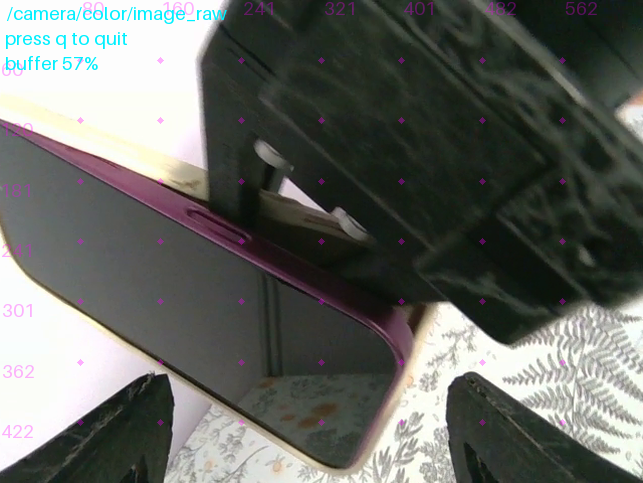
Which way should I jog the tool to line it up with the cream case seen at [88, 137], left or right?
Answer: left
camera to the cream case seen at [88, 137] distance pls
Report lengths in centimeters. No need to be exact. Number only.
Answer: 11
